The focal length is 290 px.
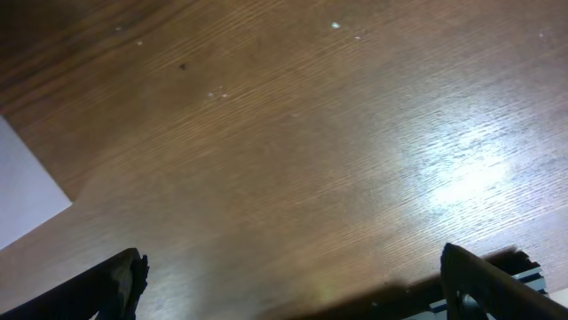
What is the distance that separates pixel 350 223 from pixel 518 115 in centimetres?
16.5

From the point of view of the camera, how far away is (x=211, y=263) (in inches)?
11.21

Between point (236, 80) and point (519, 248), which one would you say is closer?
point (236, 80)

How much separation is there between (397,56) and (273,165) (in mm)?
132

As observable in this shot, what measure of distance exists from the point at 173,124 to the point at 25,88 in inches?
4.95

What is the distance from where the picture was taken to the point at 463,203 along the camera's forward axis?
0.26 m

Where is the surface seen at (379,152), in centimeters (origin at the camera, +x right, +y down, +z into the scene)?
(8.3, -0.6, 24.5)

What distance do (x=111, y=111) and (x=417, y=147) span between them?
10.24 inches

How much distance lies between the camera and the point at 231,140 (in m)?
0.24

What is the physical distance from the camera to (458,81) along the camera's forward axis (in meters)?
0.23

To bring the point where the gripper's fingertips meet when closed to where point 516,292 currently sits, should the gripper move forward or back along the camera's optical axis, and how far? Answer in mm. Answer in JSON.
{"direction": "back", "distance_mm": 32}

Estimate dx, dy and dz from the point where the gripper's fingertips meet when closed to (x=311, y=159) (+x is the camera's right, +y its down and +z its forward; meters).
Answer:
(0.026, -0.034, 0.154)

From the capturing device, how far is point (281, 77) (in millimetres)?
229

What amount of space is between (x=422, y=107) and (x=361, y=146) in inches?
2.26

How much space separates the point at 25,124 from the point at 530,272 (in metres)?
0.47

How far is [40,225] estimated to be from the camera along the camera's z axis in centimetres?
27.8

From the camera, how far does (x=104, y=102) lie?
0.24 metres

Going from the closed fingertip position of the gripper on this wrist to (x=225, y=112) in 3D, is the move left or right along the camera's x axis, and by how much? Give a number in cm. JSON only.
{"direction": "left", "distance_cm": 4.6}

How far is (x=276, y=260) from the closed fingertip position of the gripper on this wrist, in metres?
0.20

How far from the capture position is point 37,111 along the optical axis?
9.57 inches

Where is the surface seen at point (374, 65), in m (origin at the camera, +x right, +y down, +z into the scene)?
(0.073, -0.073, 0.224)

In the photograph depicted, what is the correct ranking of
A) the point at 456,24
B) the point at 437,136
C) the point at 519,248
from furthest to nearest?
the point at 519,248 → the point at 437,136 → the point at 456,24

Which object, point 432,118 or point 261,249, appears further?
point 261,249

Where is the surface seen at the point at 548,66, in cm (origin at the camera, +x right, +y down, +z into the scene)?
(20.6, -7.1, 22.0)

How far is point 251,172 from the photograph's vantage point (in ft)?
0.83

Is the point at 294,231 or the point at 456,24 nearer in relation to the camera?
the point at 456,24

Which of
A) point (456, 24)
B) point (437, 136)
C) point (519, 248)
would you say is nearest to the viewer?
point (456, 24)
